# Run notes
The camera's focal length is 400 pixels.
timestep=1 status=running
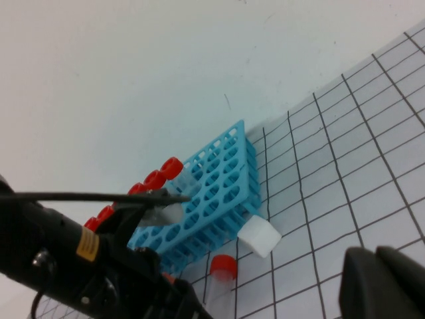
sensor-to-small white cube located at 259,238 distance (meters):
0.404
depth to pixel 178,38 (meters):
0.540
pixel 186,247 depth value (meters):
0.473
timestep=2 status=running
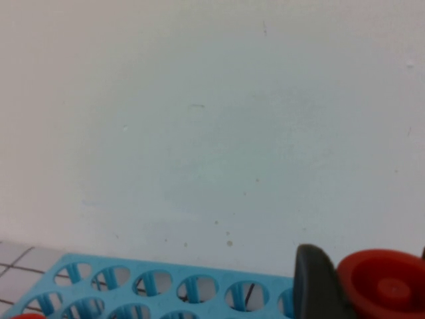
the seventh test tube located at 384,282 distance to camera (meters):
0.110
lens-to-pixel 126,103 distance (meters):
0.274
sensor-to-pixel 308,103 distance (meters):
0.225
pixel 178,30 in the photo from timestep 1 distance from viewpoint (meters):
0.534
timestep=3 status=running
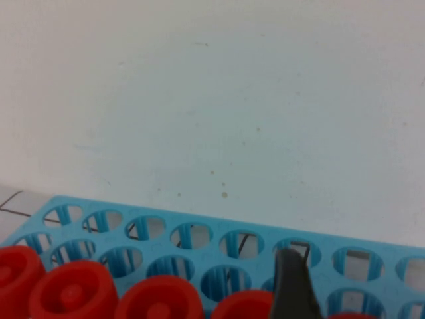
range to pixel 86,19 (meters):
0.259
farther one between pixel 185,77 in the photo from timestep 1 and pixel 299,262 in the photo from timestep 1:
pixel 185,77 in the photo from timestep 1
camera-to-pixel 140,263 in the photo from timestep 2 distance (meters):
0.266
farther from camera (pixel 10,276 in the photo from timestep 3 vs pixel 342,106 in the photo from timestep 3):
pixel 342,106 in the photo from timestep 3
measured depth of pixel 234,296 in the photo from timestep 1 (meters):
0.401
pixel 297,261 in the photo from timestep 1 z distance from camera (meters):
0.374
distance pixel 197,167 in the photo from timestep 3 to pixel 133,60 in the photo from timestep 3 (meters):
0.085
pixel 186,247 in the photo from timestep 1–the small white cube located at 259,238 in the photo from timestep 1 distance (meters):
0.106
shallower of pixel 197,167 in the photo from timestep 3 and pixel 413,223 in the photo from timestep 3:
pixel 413,223 in the photo from timestep 3
